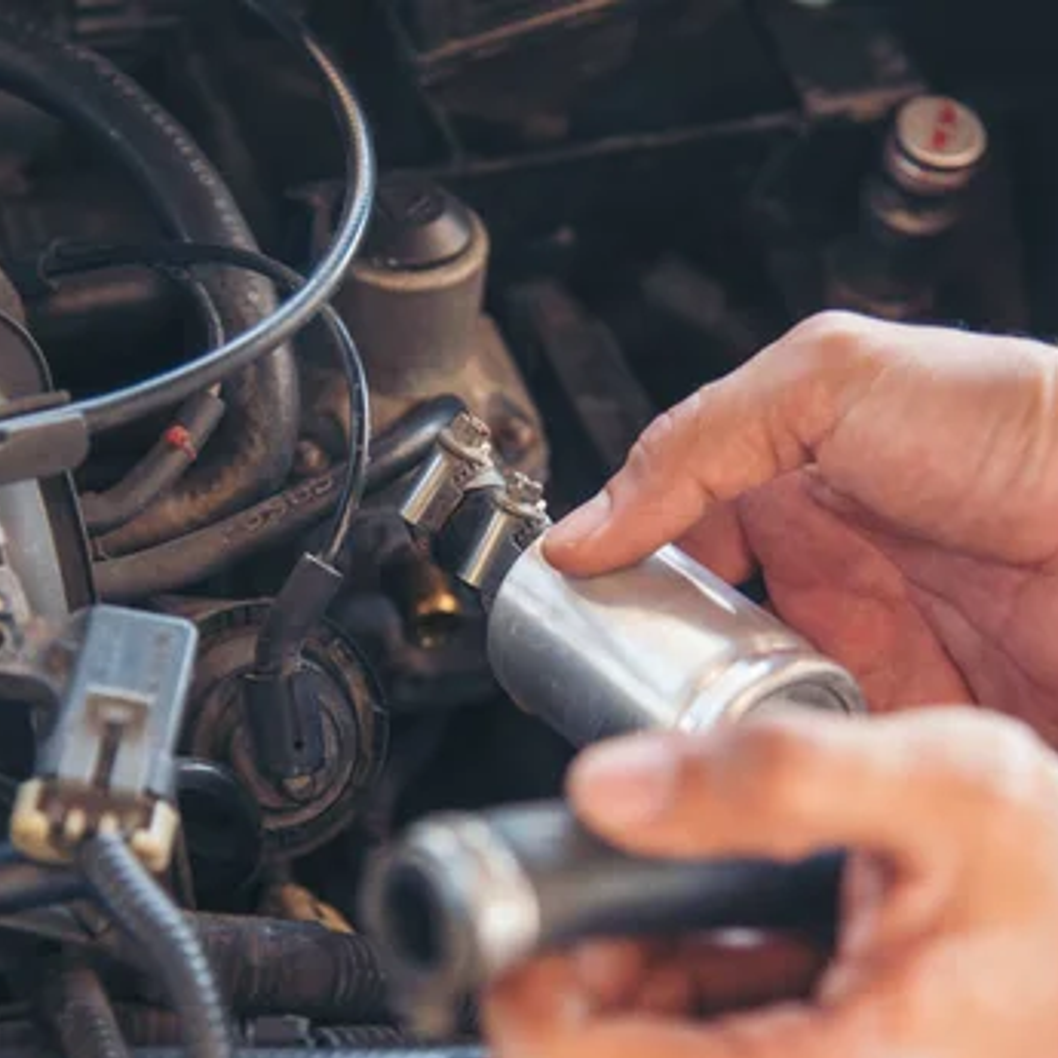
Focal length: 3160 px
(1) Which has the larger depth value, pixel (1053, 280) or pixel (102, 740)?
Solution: pixel (1053, 280)
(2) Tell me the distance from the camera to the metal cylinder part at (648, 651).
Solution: around 81.3 cm
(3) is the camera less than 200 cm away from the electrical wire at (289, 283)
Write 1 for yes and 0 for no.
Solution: 1
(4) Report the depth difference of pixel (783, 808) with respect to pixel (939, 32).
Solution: around -47.8 cm
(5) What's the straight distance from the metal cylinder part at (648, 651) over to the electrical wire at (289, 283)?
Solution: around 17.1 cm
